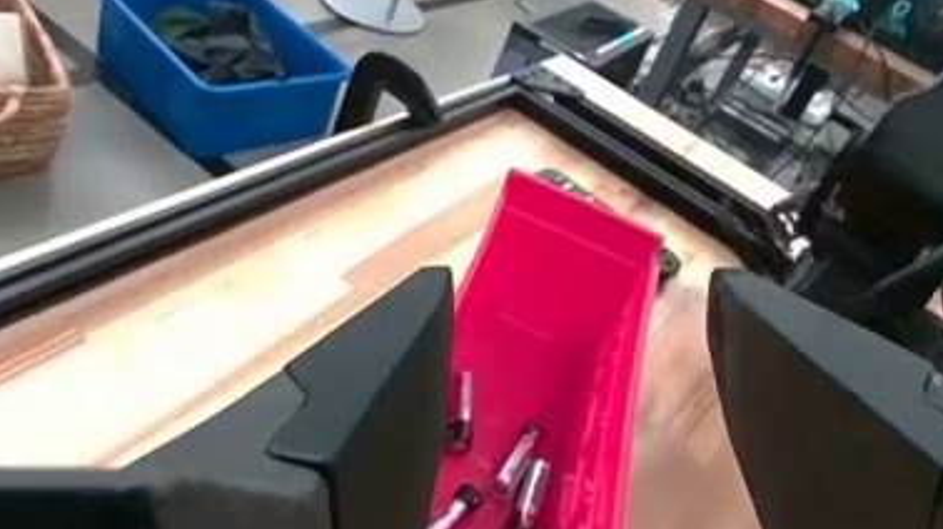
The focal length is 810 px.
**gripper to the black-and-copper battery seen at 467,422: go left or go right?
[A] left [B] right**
A

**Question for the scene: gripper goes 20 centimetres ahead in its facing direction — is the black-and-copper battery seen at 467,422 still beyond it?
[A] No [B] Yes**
B

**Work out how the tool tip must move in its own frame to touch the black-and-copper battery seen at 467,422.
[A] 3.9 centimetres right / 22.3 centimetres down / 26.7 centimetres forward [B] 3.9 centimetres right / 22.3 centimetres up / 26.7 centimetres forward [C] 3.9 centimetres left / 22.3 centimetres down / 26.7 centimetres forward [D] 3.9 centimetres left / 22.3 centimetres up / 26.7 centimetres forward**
C

